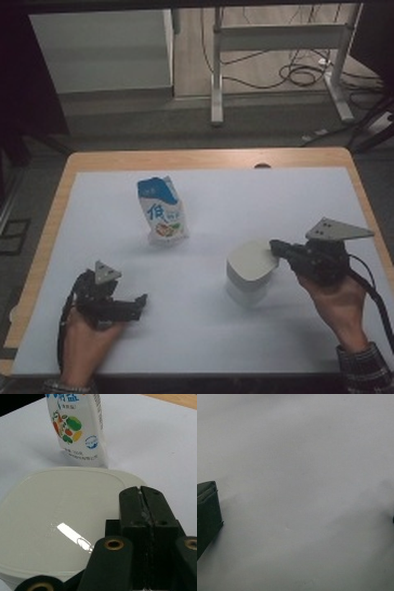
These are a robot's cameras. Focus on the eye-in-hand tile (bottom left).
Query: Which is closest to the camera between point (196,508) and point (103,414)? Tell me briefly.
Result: I'd say point (196,508).
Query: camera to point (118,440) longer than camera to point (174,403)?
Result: No.
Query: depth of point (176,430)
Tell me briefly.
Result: Close to 14.6 inches.
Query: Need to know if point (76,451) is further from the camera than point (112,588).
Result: Yes.
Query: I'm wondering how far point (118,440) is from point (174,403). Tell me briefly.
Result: The distance is about 7.6 inches.
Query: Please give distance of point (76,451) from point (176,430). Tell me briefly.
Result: roughly 6.6 inches
